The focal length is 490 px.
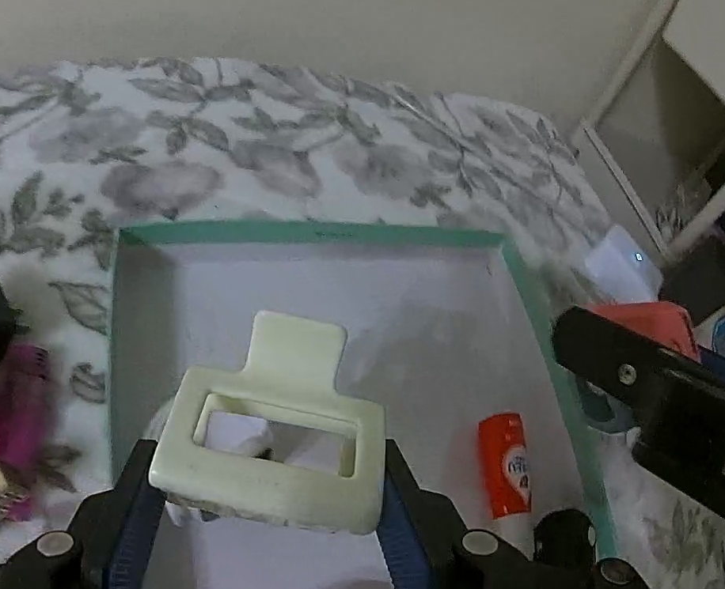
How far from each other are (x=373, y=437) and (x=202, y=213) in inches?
7.83

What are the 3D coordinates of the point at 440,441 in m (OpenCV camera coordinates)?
(0.041, 0.073, 0.238)

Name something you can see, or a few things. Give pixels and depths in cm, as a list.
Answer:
- teal tray (449,337): 27.6 cm

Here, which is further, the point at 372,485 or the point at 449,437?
the point at 449,437

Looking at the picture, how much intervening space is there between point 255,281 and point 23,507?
0.527ft

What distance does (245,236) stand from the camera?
9.62 inches

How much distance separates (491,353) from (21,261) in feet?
0.89

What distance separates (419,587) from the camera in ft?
0.25

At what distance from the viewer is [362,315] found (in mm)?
263

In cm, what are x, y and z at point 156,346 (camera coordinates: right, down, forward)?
(-9.6, 2.4, 21.3)

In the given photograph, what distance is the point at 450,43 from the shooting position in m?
0.43

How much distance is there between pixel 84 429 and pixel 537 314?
0.824 ft

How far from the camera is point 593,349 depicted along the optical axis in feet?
0.44

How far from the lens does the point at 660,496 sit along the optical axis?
0.903 ft

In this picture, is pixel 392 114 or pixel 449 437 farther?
pixel 392 114

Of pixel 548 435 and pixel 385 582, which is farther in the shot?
pixel 548 435

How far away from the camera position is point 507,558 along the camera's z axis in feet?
0.25

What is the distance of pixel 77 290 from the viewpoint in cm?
21.6
